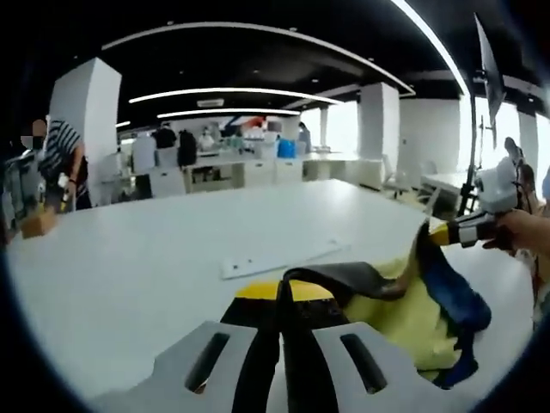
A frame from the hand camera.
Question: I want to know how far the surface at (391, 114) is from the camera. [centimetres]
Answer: 315.4 centimetres.

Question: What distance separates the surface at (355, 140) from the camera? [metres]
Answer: 4.559 metres.

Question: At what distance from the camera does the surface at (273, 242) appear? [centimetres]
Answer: 41.1 centimetres.

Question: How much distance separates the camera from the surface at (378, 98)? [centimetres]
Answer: 305.8 centimetres.

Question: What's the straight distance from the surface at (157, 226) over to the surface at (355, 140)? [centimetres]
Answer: 507.9 centimetres.

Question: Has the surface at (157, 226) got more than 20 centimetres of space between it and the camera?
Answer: Yes.

